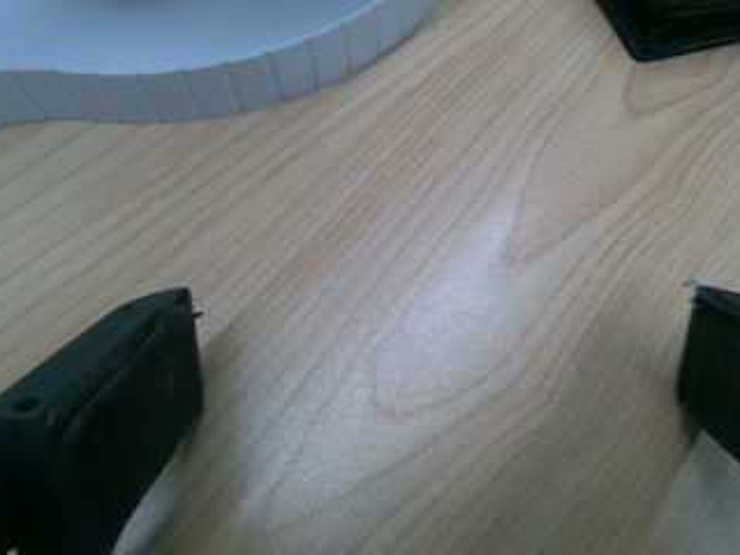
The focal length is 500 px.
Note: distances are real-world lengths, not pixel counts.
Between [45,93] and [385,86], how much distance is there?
85mm

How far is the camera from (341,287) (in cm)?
10.6

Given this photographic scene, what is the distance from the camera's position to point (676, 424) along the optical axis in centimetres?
9.1

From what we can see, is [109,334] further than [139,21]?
No

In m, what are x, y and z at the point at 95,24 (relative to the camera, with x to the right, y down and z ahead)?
(-0.069, -0.063, 0.127)

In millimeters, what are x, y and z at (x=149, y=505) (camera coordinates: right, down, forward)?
(-39, 40, 88)

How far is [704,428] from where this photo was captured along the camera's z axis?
0.085 m

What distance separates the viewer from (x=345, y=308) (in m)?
0.104

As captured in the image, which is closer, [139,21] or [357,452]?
[357,452]

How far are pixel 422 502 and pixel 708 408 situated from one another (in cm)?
4.9

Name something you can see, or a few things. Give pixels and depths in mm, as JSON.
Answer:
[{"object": "black case", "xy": [731, 26], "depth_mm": 132}]

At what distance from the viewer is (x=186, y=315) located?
7.9 centimetres

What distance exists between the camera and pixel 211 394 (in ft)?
0.318

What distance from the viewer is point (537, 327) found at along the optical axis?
0.101 m

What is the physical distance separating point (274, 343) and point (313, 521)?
34 millimetres

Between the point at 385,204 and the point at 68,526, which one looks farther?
the point at 385,204

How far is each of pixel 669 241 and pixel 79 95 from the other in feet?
0.472

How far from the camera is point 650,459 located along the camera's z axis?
0.088 m
